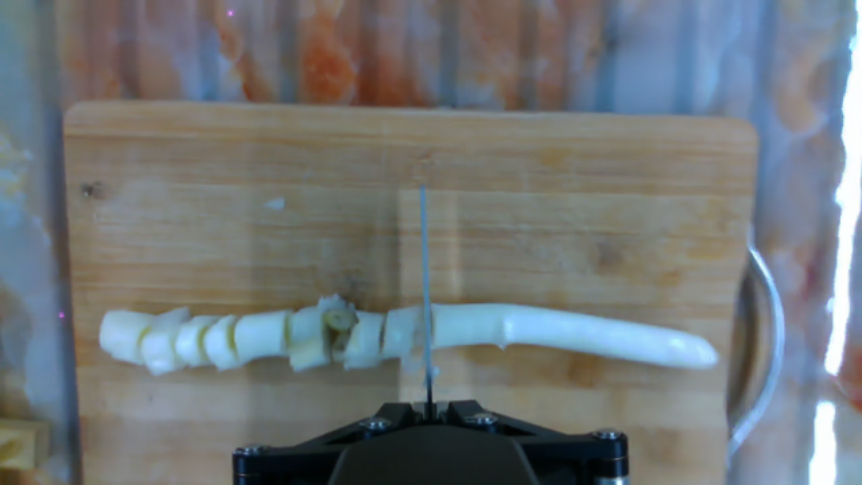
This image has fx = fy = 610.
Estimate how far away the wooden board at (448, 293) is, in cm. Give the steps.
Real span ~ 33.1 cm
Endpoints: (73, 293), (734, 293)
Span in the image = 734 - 73 = 661 px
Depth = focal length * real span / span in the image = 610 * 33.1 / 661 = 30.5 cm
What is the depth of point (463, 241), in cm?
30.3
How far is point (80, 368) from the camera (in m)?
0.310
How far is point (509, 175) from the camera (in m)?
0.299
